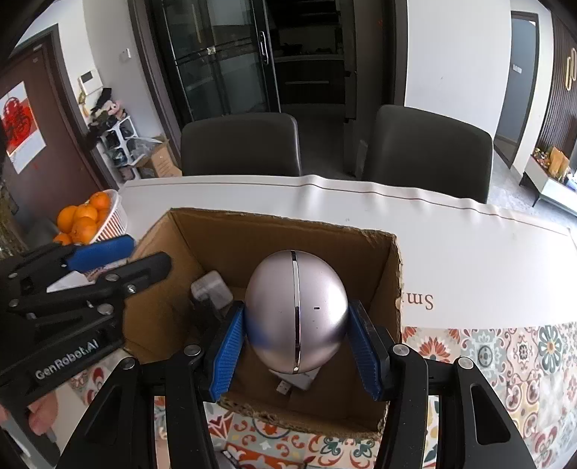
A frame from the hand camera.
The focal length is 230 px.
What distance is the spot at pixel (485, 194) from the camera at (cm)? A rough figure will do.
approx. 48 centimeters
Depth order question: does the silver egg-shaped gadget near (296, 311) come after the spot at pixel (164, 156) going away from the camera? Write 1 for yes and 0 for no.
0
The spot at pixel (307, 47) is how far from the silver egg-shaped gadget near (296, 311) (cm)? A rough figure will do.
approx. 344 centimeters
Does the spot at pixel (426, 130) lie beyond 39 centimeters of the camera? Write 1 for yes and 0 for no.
1
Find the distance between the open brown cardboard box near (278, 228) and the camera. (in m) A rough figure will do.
approx. 0.20 meters
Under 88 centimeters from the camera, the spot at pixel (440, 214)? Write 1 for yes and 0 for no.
1
